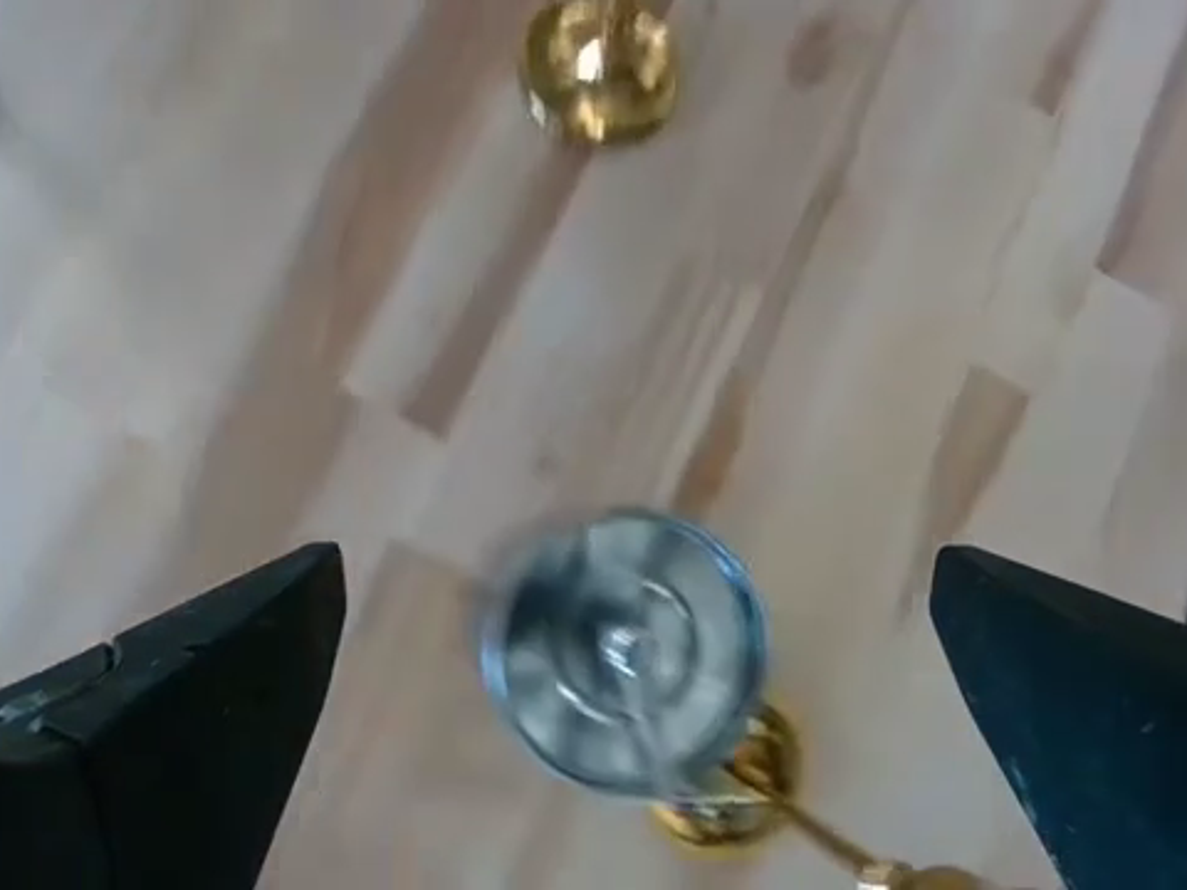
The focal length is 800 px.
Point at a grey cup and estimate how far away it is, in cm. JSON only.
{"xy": [624, 648], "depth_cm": 21.9}
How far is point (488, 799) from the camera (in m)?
0.289
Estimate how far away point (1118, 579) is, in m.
0.349
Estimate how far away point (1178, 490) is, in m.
0.359
